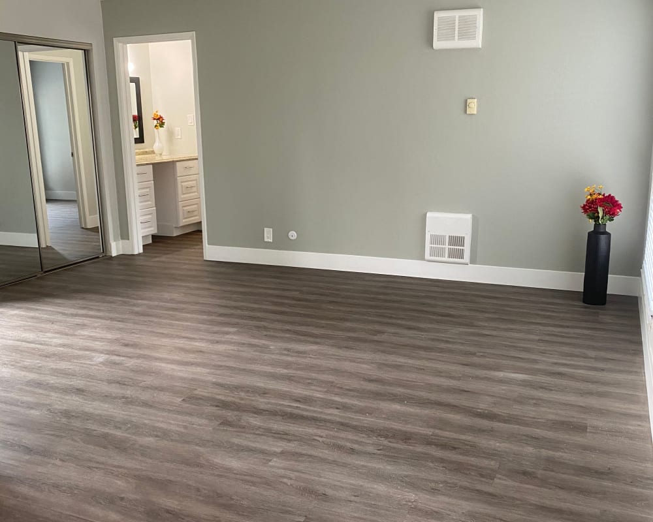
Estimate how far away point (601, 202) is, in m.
4.56
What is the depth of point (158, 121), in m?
7.75
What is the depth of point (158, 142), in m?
7.75
